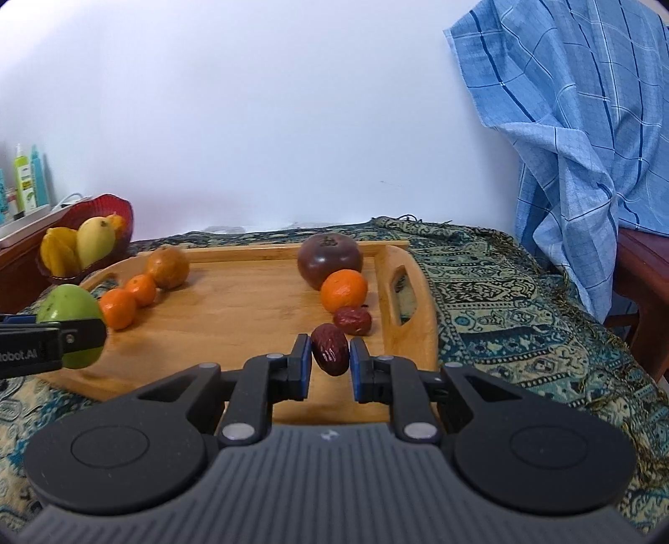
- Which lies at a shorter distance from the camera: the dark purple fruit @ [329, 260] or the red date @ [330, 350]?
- Should be the red date.
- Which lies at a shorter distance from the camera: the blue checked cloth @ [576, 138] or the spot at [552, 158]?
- Should be the blue checked cloth @ [576, 138].
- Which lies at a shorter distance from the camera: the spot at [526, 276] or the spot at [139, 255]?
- Should be the spot at [526, 276].
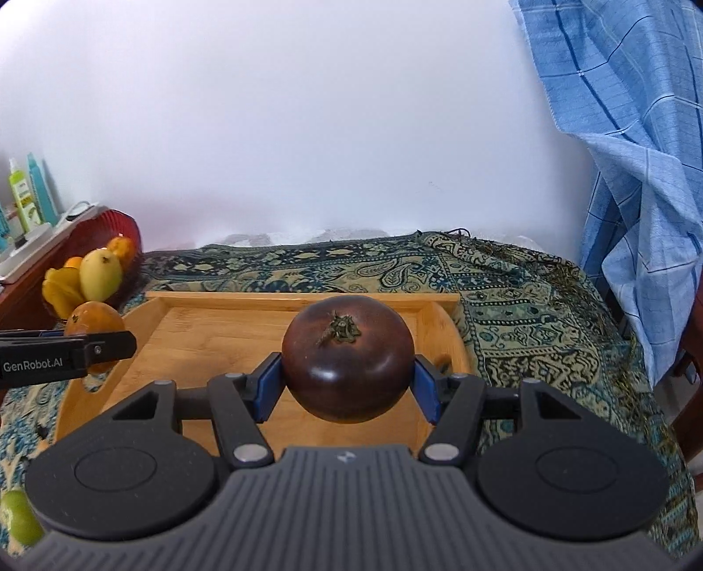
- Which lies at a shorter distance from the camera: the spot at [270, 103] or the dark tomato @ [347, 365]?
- Should be the dark tomato @ [347, 365].
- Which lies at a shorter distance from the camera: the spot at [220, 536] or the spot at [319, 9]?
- Should be the spot at [220, 536].
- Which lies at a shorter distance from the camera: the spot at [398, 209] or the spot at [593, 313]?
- Should be the spot at [593, 313].
